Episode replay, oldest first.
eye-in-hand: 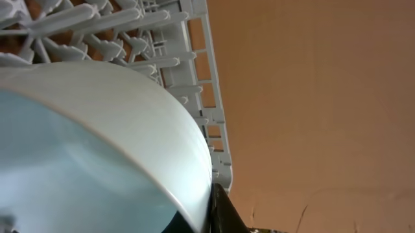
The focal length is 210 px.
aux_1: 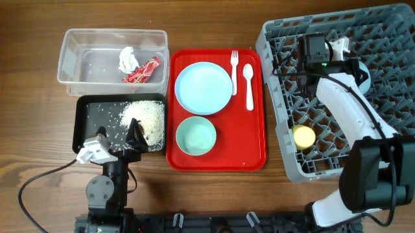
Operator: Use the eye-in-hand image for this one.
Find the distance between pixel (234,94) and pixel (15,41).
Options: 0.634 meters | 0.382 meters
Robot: 0.382 meters
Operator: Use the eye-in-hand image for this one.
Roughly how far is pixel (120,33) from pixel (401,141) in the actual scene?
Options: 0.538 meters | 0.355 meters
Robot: 0.538 meters
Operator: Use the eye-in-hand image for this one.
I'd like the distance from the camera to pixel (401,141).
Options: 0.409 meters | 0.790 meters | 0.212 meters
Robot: 0.409 meters
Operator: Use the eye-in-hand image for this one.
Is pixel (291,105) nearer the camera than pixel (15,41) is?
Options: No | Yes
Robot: No
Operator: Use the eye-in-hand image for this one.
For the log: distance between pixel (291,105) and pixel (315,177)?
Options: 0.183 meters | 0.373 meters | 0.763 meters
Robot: 0.183 meters
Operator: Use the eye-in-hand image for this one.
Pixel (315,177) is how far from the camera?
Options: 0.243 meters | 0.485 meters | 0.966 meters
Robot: 0.485 meters
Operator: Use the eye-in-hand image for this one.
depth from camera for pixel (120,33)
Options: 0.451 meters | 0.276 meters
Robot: 0.276 meters
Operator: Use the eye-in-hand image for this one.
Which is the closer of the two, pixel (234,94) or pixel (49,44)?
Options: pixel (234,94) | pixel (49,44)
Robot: pixel (49,44)
